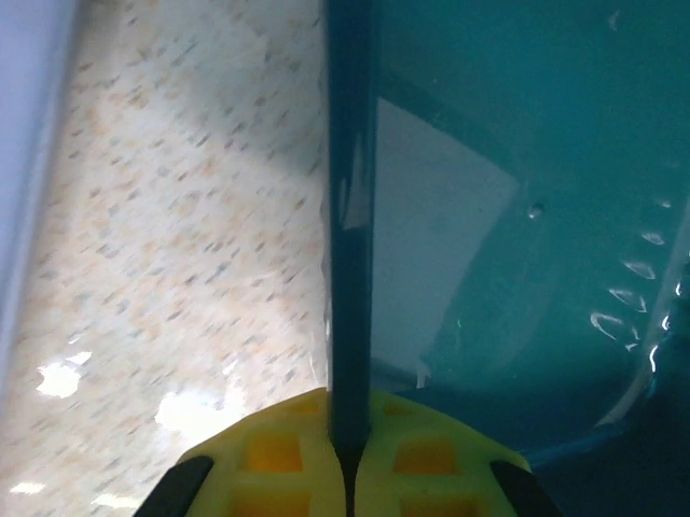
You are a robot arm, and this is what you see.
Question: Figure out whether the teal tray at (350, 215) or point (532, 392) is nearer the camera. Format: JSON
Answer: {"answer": "teal tray at (350, 215)"}

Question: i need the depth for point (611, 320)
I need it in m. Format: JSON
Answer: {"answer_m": 0.170}

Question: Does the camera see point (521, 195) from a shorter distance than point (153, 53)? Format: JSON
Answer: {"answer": false}

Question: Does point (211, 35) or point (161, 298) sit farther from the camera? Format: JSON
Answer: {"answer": "point (161, 298)"}

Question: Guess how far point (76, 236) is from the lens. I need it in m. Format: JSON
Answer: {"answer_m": 0.123}

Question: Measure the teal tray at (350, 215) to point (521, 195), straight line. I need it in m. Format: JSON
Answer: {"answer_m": 0.098}

